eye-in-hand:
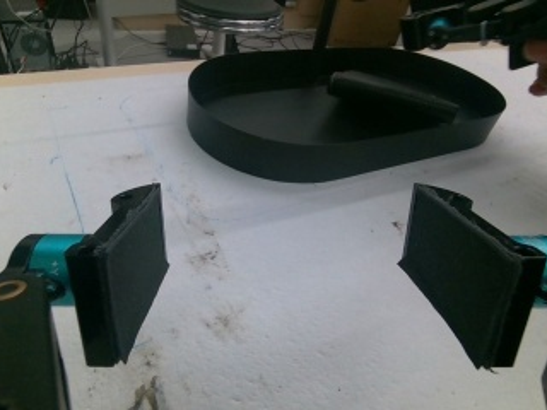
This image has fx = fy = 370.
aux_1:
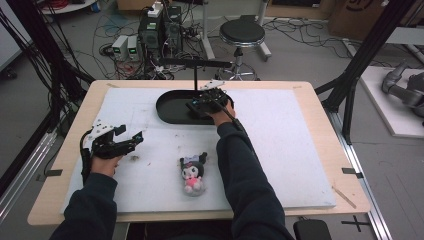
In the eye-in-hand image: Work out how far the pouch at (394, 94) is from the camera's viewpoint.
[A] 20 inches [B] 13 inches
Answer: [B] 13 inches
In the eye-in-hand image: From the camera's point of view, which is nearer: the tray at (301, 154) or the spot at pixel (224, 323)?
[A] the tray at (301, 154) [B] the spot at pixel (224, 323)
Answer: [B] the spot at pixel (224, 323)
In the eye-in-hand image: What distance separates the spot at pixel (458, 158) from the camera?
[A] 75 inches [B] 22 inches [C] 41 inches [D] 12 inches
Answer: [D] 12 inches
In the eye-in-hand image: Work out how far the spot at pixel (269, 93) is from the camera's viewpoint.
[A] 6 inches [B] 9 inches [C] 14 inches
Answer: [C] 14 inches
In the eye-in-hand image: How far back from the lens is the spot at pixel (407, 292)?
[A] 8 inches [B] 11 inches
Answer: [A] 8 inches
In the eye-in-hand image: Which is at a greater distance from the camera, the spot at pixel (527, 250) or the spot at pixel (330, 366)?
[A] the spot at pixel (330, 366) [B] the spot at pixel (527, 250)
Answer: [A] the spot at pixel (330, 366)
